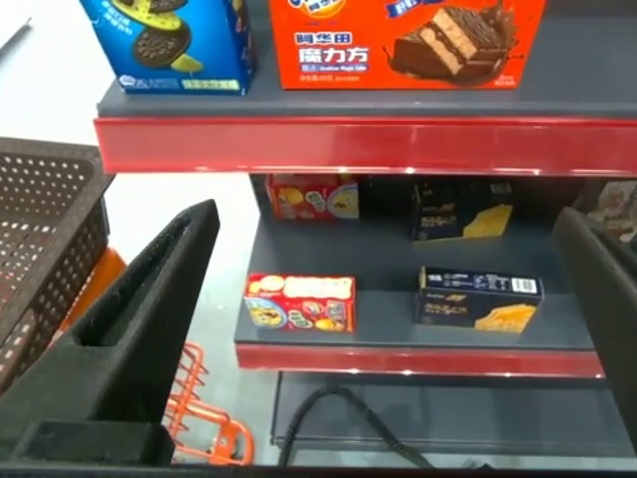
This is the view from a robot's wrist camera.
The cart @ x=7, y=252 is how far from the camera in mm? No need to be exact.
About 445 mm.
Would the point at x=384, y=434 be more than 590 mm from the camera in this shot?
Yes.
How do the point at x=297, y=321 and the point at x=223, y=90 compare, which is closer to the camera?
The point at x=223, y=90.
